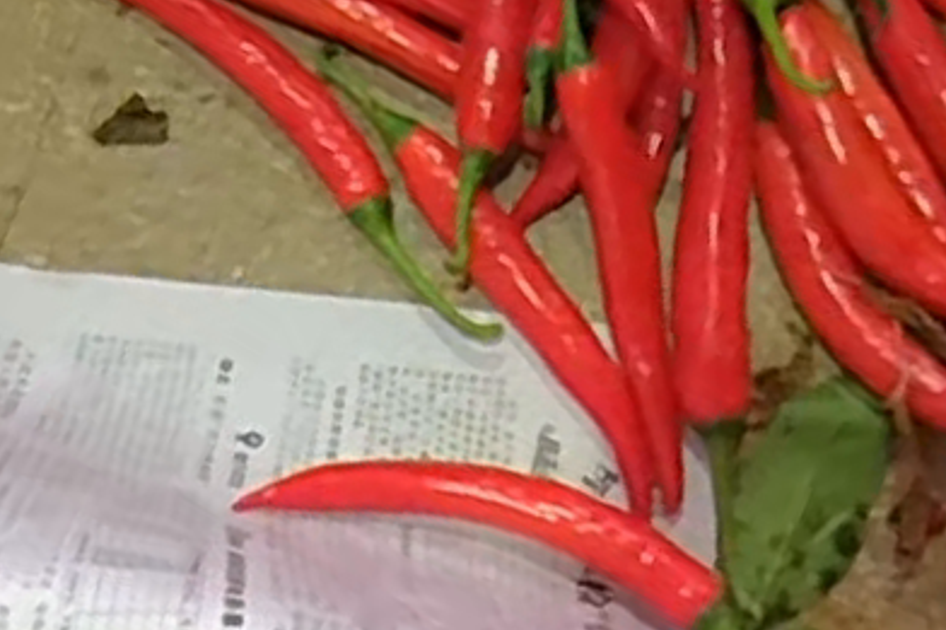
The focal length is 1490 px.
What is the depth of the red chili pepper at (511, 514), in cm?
43.9
